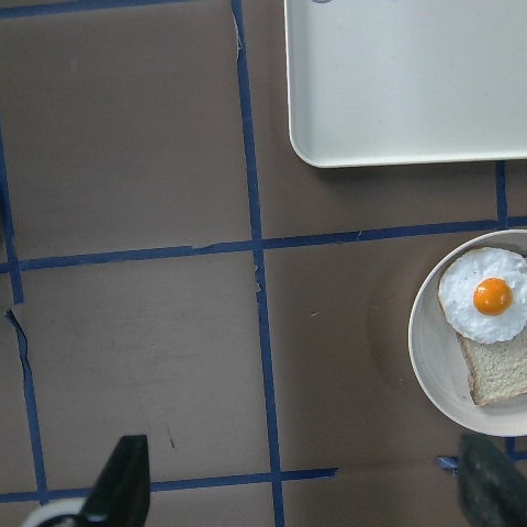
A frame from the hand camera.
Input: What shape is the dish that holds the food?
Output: Round
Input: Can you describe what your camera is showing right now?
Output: A brown surface marked with a grid of blue tape holds a white tray at the top and a white dish on the right with a fried egg on a slice of bread, while dark gripper fingers show at the bottom edge.
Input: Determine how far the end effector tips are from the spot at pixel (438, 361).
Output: Approximately 374 mm.
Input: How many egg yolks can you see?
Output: One
